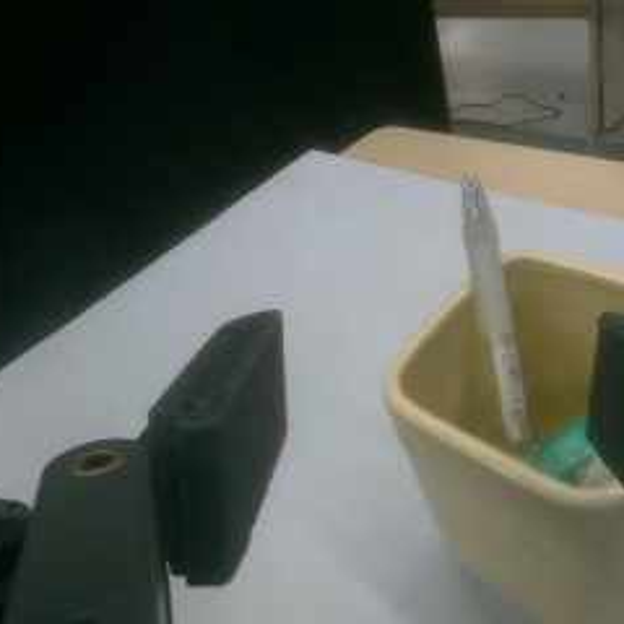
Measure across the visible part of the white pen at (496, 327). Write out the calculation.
Actual size ≈ 9.3 cm
Endpoints: (469, 175), (518, 443)
Size in pixels = √((518 − 469)² + (443 − 175)²) = 272 px
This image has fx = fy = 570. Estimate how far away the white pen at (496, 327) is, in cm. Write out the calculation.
Distance from the camera = focal length × actual size ÷ size in pixels = 570 × 9.3 ÷ 272 = 19.5 cm
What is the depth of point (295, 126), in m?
1.26
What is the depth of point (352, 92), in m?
1.32
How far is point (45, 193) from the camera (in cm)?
97.3
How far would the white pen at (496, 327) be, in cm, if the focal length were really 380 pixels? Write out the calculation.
Distance from the camera = focal length × actual size ÷ size in pixels = 380 × 9.3 ÷ 272 = 13.0 cm
